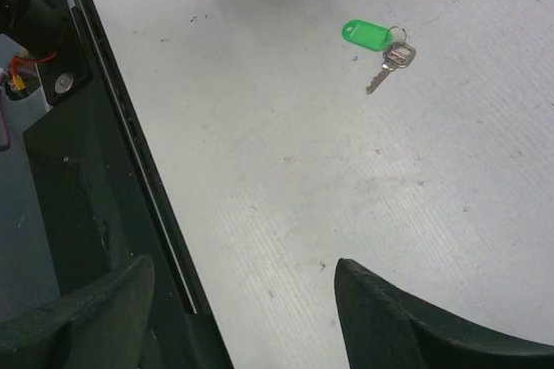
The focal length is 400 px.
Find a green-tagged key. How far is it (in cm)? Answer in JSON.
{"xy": [366, 34], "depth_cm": 35.7}
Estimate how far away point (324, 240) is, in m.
0.329
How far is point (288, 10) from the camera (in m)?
0.399
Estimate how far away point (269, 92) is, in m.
0.384
